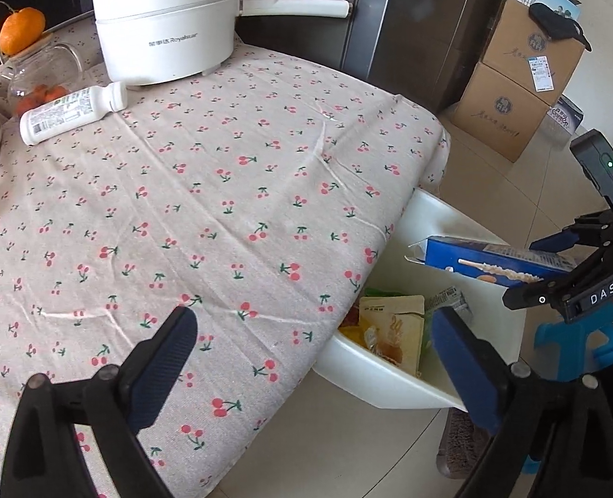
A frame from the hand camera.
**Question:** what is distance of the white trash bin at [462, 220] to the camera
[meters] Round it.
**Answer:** Approximately 0.33 m.

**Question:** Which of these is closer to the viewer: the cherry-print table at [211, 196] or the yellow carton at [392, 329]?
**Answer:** The cherry-print table is closer.

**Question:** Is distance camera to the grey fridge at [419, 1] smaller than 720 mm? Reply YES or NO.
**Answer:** YES

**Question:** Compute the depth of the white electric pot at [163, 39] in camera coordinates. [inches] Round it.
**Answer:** That's 10 in.

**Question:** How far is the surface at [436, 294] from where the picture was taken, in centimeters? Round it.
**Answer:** Approximately 42 cm.

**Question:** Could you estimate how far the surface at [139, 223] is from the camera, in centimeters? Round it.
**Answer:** Maybe 21 cm.

